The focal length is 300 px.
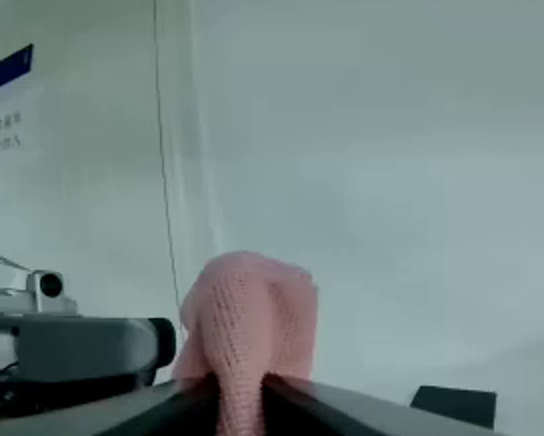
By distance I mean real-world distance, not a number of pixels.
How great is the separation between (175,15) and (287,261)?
2.264ft

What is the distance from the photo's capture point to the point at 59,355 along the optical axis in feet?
0.33

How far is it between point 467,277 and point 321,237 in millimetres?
340

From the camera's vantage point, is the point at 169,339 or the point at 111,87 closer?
the point at 169,339

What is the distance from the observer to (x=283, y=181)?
2.112 feet

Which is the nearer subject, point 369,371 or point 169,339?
point 169,339

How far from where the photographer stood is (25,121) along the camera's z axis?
702mm

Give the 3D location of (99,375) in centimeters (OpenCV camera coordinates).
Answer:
(-6.8, 6.3, 10.1)

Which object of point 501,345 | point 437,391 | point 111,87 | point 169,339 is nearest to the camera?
point 169,339

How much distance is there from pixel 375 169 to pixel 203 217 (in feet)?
1.26

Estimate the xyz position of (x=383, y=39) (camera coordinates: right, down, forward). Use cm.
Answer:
(27.0, -42.3, 64.9)

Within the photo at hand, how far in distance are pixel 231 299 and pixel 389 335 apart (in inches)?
24.09

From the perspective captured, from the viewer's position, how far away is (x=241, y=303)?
11.2cm

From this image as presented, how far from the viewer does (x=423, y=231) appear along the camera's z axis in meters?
0.62

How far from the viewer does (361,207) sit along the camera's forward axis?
0.63 m

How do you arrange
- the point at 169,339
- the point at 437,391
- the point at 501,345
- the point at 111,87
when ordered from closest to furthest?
the point at 169,339
the point at 437,391
the point at 501,345
the point at 111,87

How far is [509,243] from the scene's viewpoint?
0.61m

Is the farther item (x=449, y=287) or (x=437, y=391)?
(x=449, y=287)

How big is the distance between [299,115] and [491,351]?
69.7 cm

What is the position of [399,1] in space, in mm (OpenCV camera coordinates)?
(333, -548, 656)

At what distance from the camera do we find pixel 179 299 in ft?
2.11

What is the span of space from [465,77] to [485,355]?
2.125 ft

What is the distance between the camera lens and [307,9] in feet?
2.17
